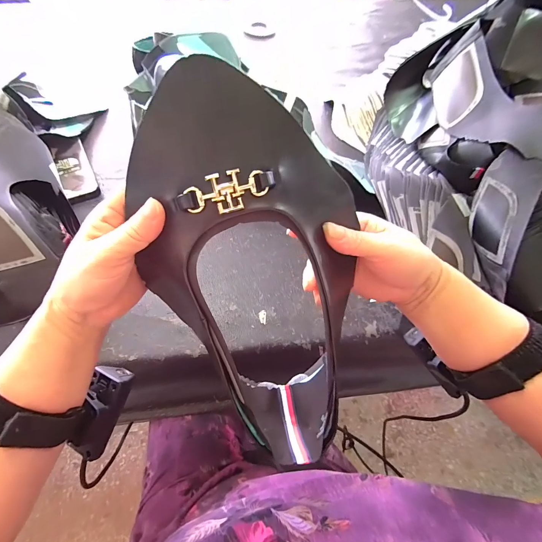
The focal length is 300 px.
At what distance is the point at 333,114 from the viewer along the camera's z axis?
60.7 centimetres

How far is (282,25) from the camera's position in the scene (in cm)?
85.3

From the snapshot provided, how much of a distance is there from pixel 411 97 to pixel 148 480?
0.626m

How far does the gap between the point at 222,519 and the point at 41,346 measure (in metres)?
0.189

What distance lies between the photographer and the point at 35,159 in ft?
1.197

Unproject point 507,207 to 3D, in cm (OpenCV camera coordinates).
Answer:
(23.1, -6.1, 32.4)

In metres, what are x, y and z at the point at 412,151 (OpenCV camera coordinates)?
(0.189, -0.160, 0.437)

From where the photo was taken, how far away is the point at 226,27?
2.636ft

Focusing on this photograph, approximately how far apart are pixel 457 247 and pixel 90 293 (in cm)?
35.3

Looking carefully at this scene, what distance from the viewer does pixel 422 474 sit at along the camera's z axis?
2.987 ft

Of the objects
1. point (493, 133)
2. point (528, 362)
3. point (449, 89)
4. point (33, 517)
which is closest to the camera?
point (528, 362)

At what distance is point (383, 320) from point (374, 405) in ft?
2.549

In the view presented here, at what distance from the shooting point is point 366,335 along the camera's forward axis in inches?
14.29

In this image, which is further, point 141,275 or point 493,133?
point 493,133

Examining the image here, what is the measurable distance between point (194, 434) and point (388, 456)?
816 mm

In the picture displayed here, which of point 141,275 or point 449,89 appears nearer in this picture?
point 141,275

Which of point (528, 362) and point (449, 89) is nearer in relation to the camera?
point (528, 362)

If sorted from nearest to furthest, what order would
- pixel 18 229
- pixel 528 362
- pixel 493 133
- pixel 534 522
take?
pixel 534 522
pixel 528 362
pixel 18 229
pixel 493 133

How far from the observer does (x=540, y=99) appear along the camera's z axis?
0.380m

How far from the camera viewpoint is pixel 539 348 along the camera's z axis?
23.0cm

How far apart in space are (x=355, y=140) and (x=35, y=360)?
0.568 metres

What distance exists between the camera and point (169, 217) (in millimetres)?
191

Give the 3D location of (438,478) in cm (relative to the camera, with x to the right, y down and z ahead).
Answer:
(49.2, 62.6, 91.0)
